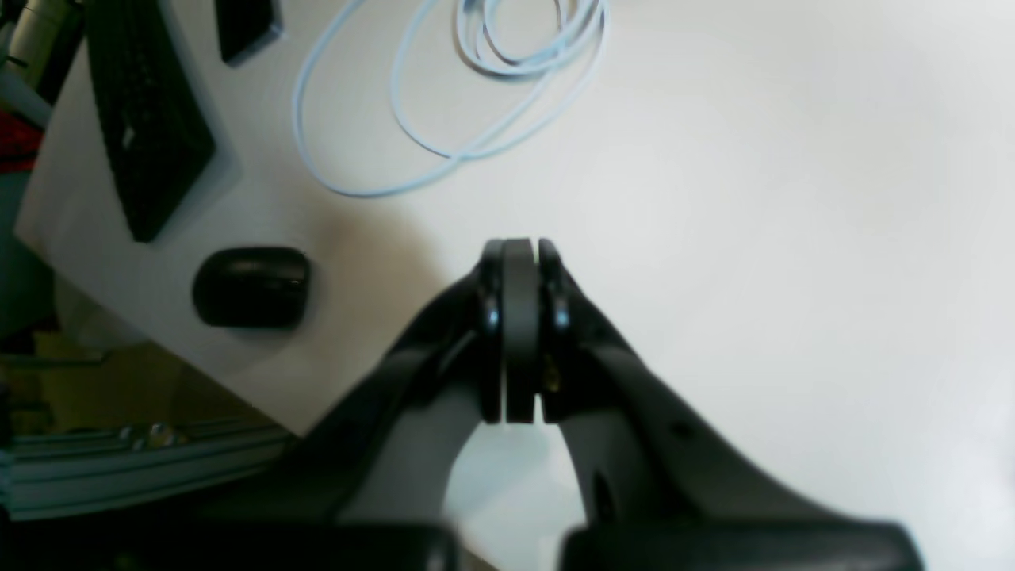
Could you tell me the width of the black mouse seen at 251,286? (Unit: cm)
My estimate is 6.2 cm.
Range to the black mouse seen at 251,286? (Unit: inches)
It's roughly 12.7 in from the lens.
